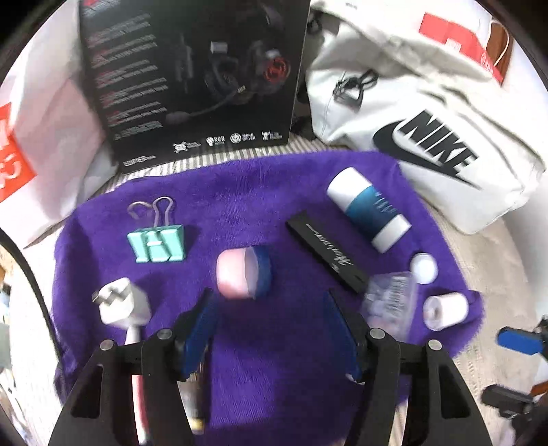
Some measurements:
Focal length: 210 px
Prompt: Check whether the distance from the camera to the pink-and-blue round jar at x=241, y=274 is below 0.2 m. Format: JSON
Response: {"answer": true}

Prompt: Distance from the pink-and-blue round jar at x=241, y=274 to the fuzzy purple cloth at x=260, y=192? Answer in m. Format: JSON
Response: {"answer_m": 0.082}

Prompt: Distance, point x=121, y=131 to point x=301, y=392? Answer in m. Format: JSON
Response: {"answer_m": 0.280}

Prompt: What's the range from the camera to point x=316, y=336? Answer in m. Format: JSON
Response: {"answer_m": 0.128}

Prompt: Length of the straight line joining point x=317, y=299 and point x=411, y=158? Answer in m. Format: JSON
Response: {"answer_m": 0.174}

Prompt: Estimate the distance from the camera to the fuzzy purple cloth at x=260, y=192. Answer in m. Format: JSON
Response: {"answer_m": 0.181}

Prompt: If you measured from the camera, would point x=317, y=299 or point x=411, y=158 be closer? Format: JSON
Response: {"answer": "point x=317, y=299"}

